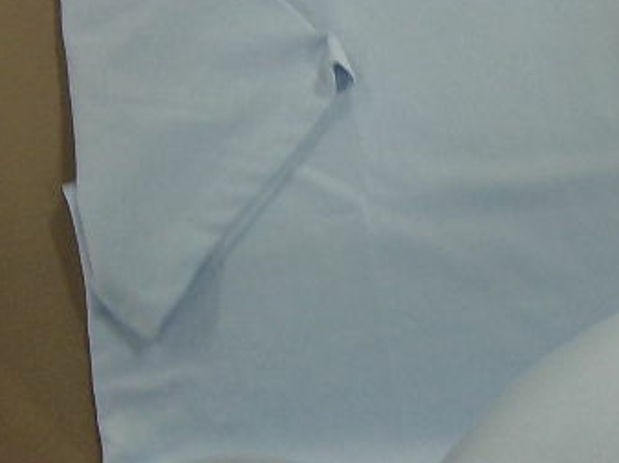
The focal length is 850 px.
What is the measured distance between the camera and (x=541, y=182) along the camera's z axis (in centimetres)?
46.1

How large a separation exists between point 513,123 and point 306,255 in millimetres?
139

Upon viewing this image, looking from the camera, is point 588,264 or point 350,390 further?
point 588,264

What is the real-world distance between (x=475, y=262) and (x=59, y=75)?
0.754 feet

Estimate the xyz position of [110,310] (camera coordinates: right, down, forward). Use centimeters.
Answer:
(-9.2, 3.6, 41.4)

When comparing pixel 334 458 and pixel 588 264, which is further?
pixel 588 264

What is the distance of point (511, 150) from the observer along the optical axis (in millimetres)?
461

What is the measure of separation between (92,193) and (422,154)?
0.549 feet

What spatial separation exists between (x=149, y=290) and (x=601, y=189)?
25.0cm

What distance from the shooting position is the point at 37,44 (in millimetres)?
428

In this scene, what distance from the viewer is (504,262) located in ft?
1.477

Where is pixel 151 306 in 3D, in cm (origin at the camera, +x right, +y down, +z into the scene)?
(-7.4, 3.5, 41.7)

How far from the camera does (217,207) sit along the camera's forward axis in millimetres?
429

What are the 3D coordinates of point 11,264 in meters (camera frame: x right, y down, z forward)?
(-0.136, 0.015, 0.412)

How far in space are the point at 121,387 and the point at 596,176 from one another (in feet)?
0.897

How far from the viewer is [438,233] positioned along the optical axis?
447 mm

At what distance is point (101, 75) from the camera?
1.408 ft

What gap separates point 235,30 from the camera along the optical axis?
44.3 centimetres

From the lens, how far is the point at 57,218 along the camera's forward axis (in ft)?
1.371

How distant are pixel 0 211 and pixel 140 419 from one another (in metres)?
0.117

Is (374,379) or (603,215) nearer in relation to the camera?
(374,379)
